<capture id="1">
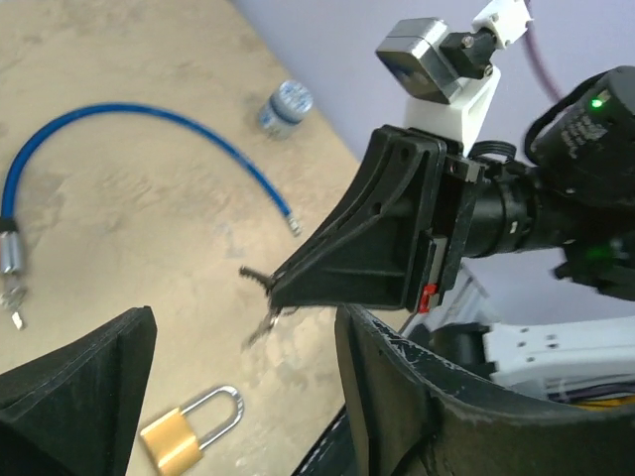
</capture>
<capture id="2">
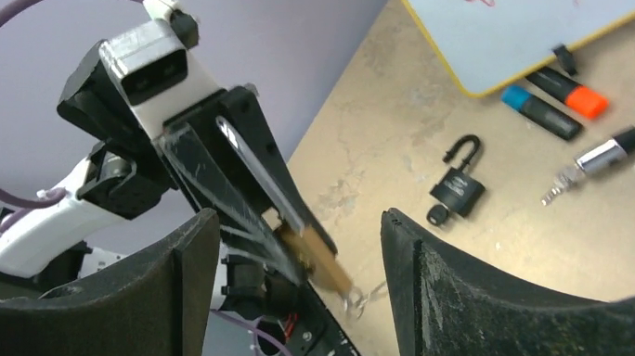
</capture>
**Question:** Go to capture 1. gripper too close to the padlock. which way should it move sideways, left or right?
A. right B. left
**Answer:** A.

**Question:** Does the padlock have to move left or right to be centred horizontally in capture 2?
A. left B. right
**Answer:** A.

